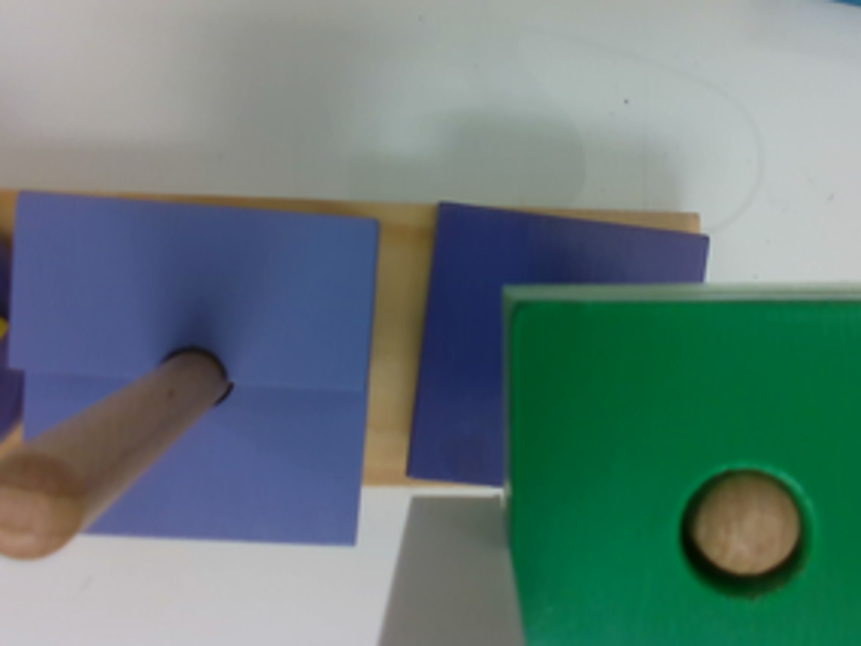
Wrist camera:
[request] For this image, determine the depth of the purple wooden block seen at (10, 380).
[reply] 25.0 cm
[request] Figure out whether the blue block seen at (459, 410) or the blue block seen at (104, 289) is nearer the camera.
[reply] the blue block seen at (104, 289)
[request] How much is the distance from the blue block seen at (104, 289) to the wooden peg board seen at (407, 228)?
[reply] 9.9 cm
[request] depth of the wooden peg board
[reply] 27.9 cm
